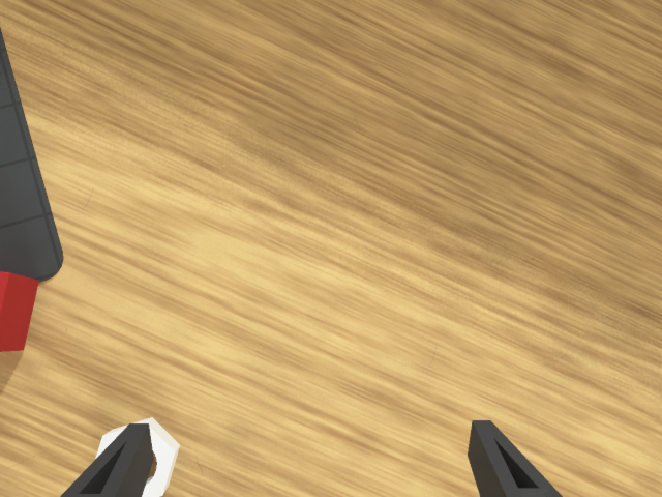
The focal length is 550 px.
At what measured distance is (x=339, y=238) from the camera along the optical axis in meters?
0.287

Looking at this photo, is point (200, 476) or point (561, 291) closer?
point (200, 476)

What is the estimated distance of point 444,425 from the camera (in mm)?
279

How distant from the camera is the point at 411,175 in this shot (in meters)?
0.297

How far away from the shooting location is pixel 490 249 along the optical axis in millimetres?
297

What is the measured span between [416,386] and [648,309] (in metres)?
0.138

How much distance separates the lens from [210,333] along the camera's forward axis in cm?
27.0

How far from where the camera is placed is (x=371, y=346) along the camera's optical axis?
28.0cm

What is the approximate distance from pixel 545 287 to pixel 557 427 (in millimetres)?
73

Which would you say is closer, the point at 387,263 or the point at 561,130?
the point at 387,263

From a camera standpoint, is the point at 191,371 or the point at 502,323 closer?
the point at 191,371

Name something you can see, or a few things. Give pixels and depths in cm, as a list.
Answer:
- nut (162, 451): 24.3 cm

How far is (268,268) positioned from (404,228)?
0.075 meters

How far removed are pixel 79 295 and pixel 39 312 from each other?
0.75 inches

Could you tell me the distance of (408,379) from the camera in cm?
28.0

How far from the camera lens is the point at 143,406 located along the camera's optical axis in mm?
261

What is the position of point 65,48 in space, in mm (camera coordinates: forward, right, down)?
(283, -136, -103)

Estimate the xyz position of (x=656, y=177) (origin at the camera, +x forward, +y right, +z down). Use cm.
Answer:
(31.7, 18.7, -4.1)
